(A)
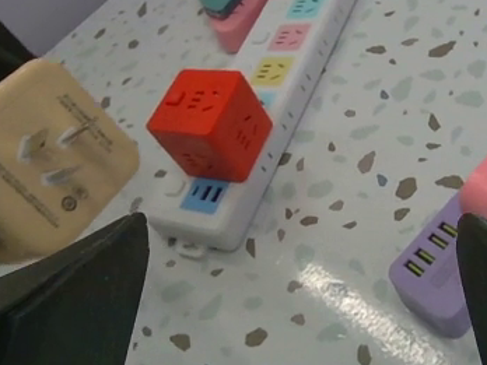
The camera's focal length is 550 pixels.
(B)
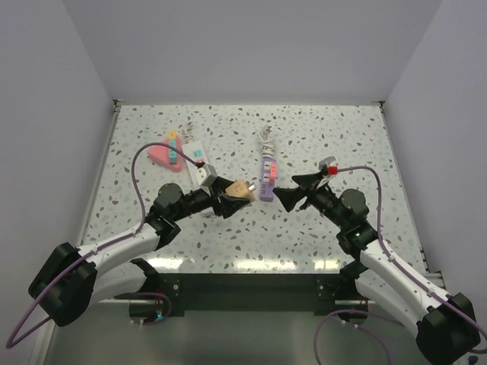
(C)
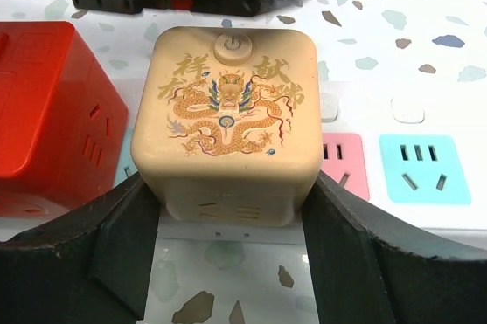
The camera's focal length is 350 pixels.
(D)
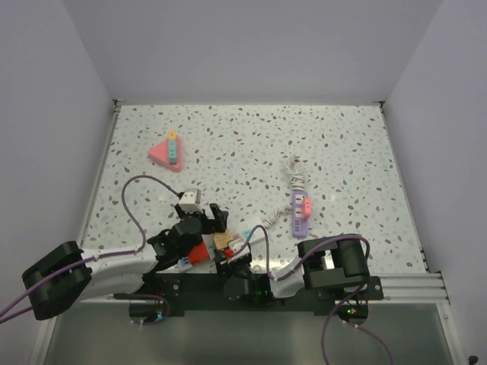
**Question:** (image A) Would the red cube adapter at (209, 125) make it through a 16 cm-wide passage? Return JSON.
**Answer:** {"result": true}

